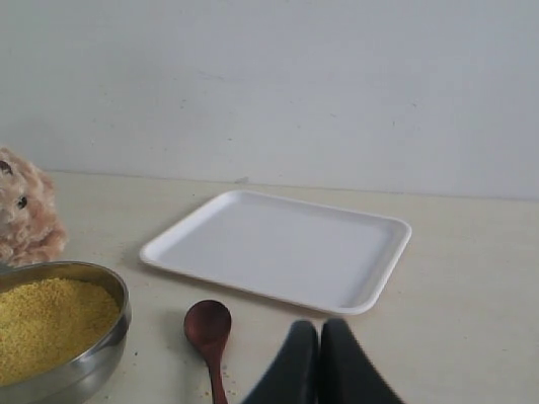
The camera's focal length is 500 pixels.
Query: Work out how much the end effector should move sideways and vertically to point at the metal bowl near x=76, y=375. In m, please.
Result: 0.154 metres to the left, then 0.131 metres down
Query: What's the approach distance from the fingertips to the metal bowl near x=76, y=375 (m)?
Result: 0.166 metres
